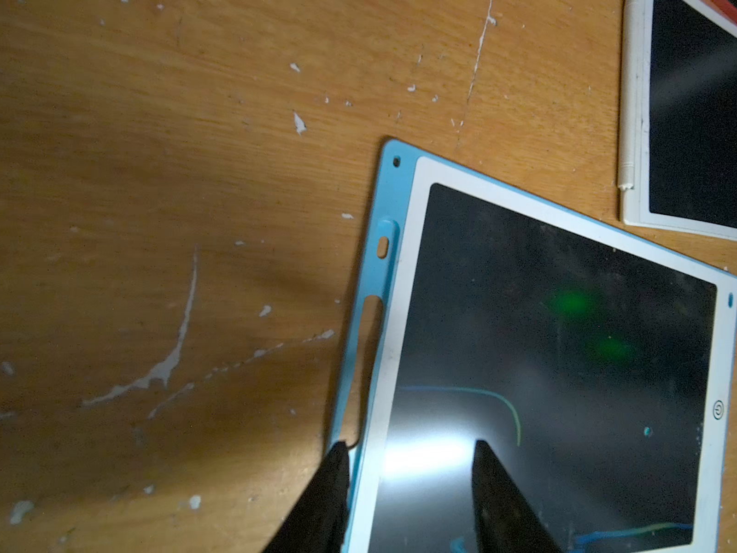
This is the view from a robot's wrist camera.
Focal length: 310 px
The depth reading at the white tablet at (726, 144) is 0.20 meters.
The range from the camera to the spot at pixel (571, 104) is 0.17 meters.
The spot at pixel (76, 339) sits 0.11 meters from the camera.
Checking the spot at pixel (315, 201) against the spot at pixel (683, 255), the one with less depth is the spot at pixel (315, 201).
